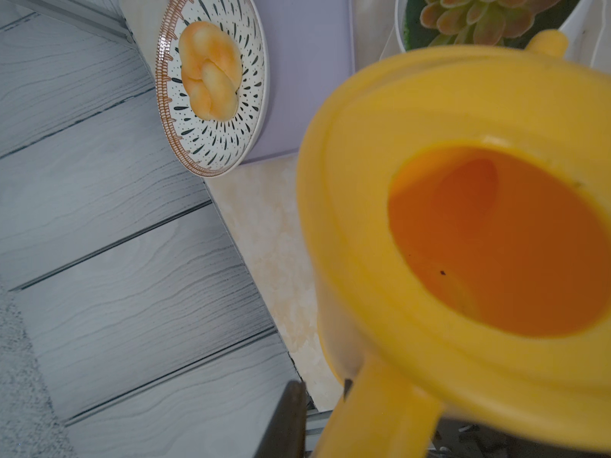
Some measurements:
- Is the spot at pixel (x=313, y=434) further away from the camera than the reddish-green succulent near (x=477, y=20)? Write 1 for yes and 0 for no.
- 1
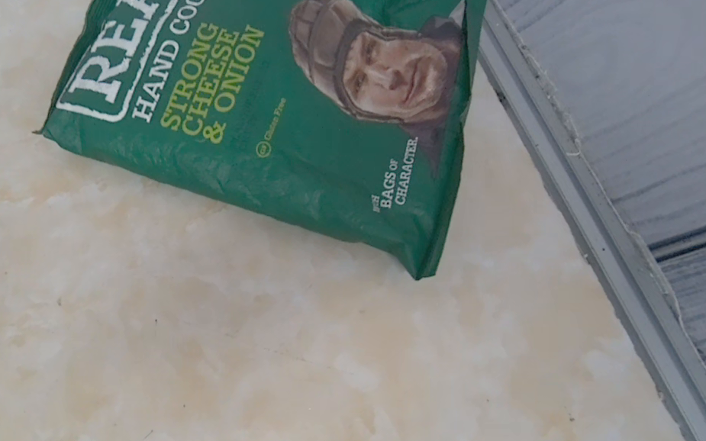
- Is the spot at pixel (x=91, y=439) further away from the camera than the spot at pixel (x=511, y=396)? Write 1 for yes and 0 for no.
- 0
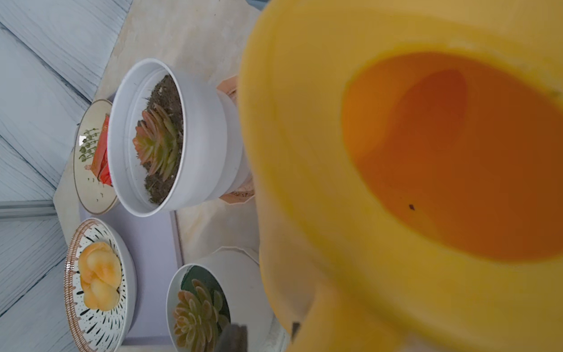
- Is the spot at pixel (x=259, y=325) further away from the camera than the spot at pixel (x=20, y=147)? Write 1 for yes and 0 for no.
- 0
